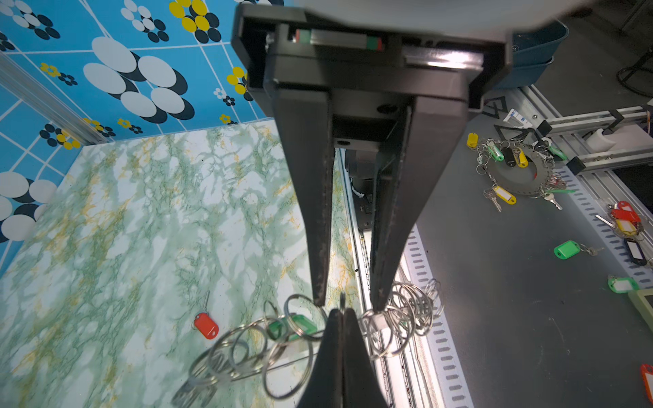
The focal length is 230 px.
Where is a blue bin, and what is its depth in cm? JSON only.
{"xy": [524, 75], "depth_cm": 62.6}
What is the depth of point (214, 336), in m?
0.382
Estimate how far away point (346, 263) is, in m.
0.435
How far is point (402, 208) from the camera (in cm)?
8.3
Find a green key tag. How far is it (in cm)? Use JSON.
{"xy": [568, 250], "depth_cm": 41.5}
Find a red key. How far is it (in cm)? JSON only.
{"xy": [207, 326], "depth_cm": 38.8}
